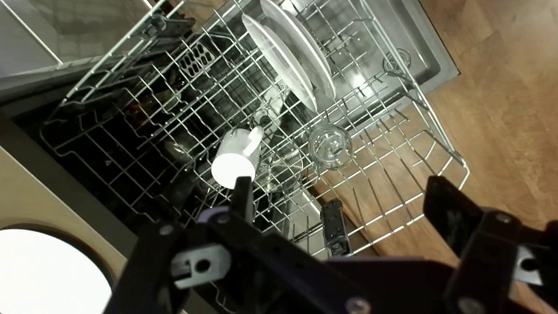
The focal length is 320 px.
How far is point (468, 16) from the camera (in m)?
1.075
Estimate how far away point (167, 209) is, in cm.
65.4
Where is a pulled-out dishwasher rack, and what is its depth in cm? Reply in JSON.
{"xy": [440, 127], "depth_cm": 50.8}
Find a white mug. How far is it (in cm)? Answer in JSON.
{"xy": [231, 165], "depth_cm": 57.9}
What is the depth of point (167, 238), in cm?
10.3
